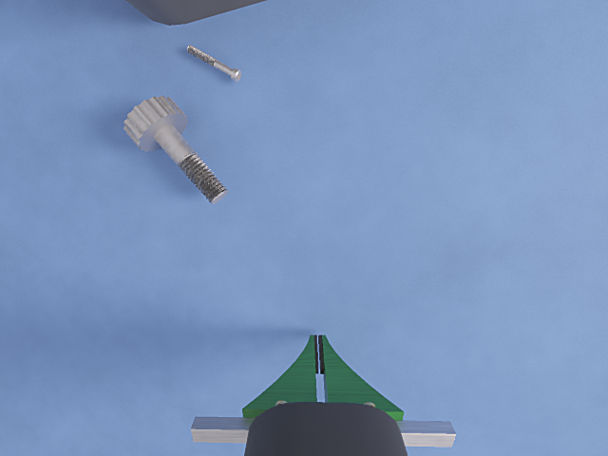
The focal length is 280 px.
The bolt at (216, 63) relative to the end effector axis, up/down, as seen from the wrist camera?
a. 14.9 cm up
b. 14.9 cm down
a
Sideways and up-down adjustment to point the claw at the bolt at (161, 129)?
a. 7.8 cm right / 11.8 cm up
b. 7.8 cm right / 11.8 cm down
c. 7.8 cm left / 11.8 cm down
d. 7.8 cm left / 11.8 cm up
d
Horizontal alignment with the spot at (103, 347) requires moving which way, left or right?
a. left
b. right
a
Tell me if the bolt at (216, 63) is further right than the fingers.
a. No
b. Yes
a
